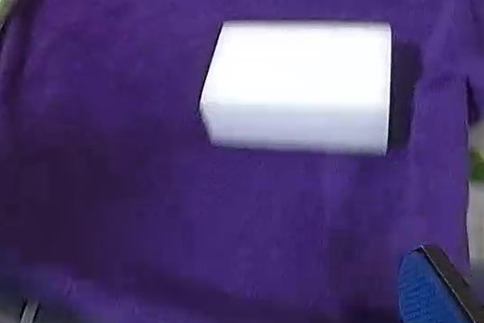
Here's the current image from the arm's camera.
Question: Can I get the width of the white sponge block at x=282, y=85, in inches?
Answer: 3.1 inches.

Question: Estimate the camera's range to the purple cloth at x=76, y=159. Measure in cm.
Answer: 26.6 centimeters.

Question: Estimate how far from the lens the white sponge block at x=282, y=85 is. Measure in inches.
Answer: 9.2 inches.

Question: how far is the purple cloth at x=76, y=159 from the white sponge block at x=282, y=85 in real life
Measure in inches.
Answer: 4.2 inches.

